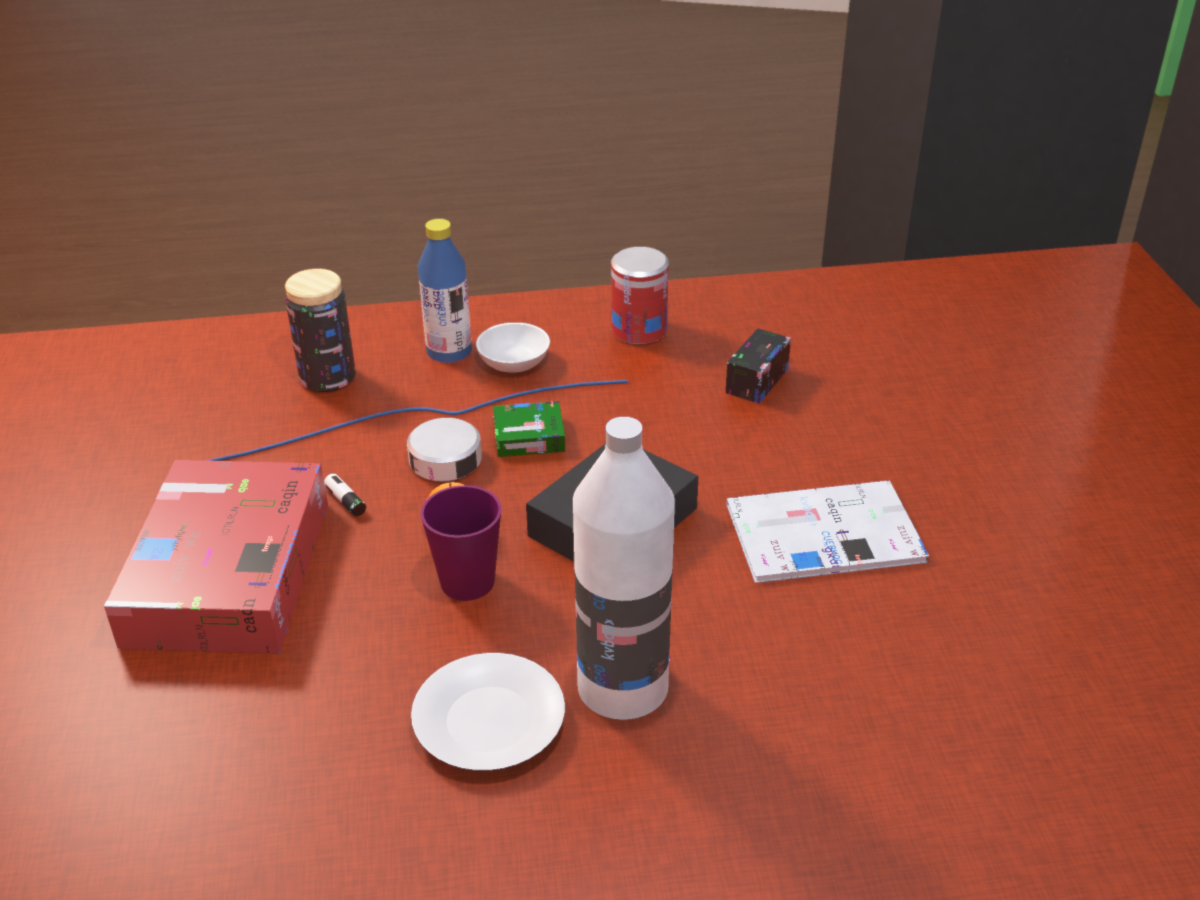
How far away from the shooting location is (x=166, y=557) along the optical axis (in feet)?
4.491

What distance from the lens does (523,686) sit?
129.6 centimetres

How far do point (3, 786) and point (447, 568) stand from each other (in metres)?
0.451

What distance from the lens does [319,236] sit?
3.398 m

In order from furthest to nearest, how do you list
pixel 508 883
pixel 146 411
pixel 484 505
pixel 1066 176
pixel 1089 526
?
pixel 1066 176 → pixel 146 411 → pixel 1089 526 → pixel 484 505 → pixel 508 883

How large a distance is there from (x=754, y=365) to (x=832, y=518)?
0.255 m

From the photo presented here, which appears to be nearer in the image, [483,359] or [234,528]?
[234,528]

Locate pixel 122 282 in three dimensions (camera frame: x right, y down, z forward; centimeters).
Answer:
(-114.1, -40.0, 322.6)

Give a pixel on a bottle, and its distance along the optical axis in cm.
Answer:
[444, 296], 169.1 cm

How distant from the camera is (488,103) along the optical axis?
403.9 cm

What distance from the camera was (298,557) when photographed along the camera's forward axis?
4.611 feet

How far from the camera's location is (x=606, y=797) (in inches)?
47.33

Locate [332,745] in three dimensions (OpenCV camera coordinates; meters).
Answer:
(-0.248, 0.274, 1.251)

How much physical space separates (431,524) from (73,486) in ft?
1.531

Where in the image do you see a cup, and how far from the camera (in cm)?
(463, 554), 135.0 cm

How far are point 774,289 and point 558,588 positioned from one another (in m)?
0.667

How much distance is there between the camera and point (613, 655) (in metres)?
1.222

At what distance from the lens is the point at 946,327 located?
1.809 m

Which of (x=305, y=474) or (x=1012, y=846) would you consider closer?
(x=1012, y=846)
